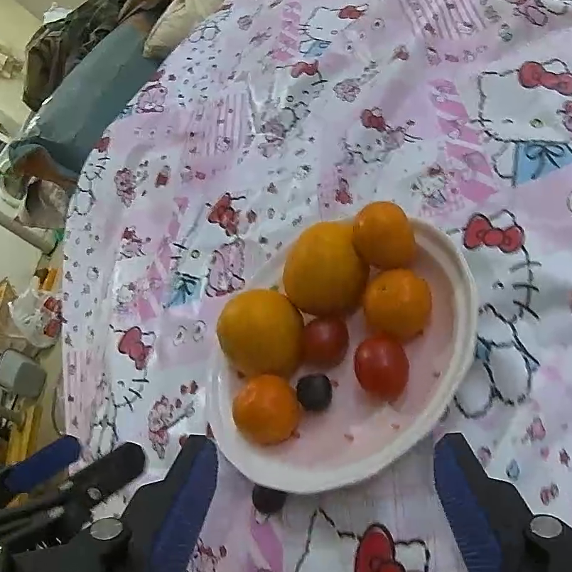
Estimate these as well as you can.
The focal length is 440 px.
Which side should I shove the red tomato @ (x=379, y=357) from, left or right, so it slides out of the frame across the closer side edge?
Answer: left
If you were moving the red tomato @ (x=379, y=357) instead, would you move it right or left, as the camera sees it, to put it dead centre?
Answer: left
